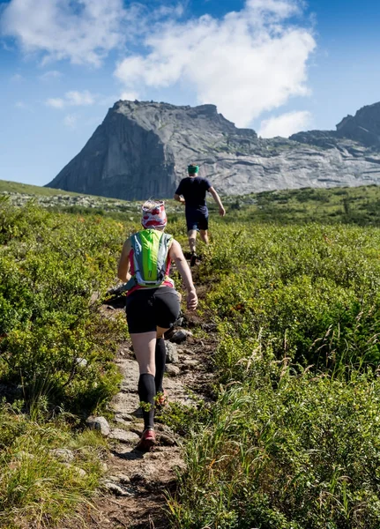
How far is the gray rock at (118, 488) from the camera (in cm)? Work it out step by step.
Endpoints: (105, 482), (129, 496)
Physical span ≈ 21.3 cm
Span in the image = √((129 − 105)² + (496 − 482)²) = 28 px
Focal length ≈ 500 px
Depth = focal length × physical span / span in the image = 500 × 21.3 / 28 = 380.4 cm
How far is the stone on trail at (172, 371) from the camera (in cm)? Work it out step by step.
Endpoints: (165, 370), (180, 370)
Physical span ≈ 19.2 cm
Span in the image = 180 − 165 = 15 px
Depth = focal length × physical span / span in the image = 500 × 19.2 / 15 = 640.0 cm
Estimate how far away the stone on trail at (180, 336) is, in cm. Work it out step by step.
Endpoints: (171, 336), (191, 336)
Physical span ≈ 30.1 cm
Span in the image = 191 − 171 = 20 px
Depth = focal length × physical span / span in the image = 500 × 30.1 / 20 = 752.5 cm
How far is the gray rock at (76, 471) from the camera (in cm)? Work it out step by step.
Endpoints: (64, 462), (86, 476)
Physical span ≈ 18.9 cm
Span in the image = √((86 − 64)² + (476 − 462)²) = 26 px
Depth = focal length × physical span / span in the image = 500 × 18.9 / 26 = 363.5 cm
